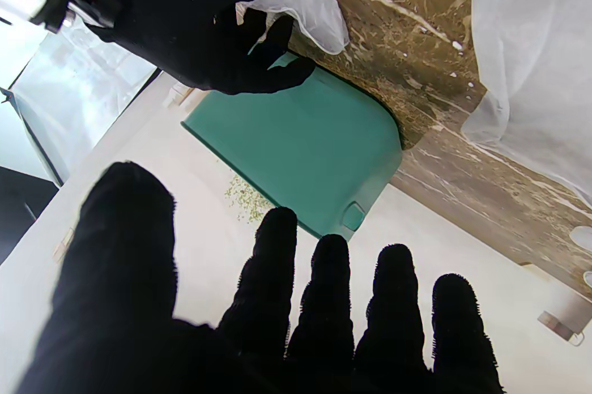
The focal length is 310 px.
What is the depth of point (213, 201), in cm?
82.8
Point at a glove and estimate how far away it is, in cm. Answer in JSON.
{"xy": [177, 29], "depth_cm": 20.0}
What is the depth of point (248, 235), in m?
0.757
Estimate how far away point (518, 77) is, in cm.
16.7
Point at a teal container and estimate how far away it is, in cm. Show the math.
Location: (305, 139)
Edges: (258, 190), (345, 83)
Size in pixels = √((345 - 258)² + (190 - 83)²) = 138 px
Real size ≈ 14.2 cm
Depth = focal length × real size / size in pixels = 310 × 14.2 / 138 = 31.9 cm
